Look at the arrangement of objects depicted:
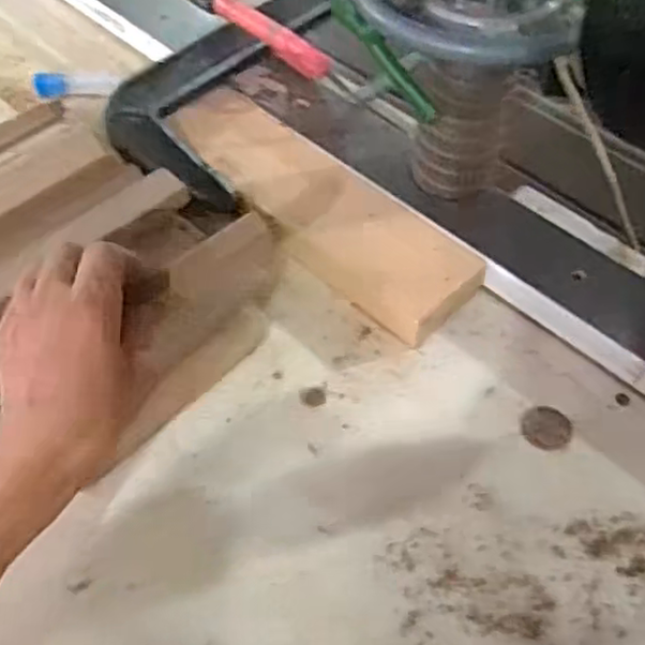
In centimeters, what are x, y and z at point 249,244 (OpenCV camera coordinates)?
(-4.5, -4.6, 43.5)

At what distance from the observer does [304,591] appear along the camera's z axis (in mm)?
441

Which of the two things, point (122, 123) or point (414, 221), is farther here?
point (122, 123)

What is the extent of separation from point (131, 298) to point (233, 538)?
0.18 meters

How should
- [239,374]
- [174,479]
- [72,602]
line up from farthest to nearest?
[239,374] → [174,479] → [72,602]

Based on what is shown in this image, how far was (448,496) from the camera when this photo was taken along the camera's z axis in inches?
18.67

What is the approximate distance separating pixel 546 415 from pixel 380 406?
4.69 inches

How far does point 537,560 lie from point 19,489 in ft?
1.02

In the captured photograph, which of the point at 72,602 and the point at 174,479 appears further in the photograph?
the point at 174,479

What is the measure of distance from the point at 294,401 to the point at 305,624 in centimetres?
15.9

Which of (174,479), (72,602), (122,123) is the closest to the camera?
(72,602)

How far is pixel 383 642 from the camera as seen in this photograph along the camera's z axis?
423mm

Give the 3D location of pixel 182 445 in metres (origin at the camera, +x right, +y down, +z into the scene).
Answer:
(-0.099, 0.088, 0.502)

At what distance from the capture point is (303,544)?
0.46m

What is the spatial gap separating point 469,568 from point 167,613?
193 millimetres

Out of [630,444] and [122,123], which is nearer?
[630,444]

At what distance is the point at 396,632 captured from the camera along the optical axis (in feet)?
1.40

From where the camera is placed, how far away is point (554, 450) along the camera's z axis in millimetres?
499

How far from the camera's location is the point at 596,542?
46.0 centimetres

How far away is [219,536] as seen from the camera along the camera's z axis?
0.47 metres

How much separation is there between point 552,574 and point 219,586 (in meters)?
0.21

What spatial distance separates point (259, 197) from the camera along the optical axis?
1.998 feet

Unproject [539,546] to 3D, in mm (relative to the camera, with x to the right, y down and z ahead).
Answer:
(140, 145, 456)
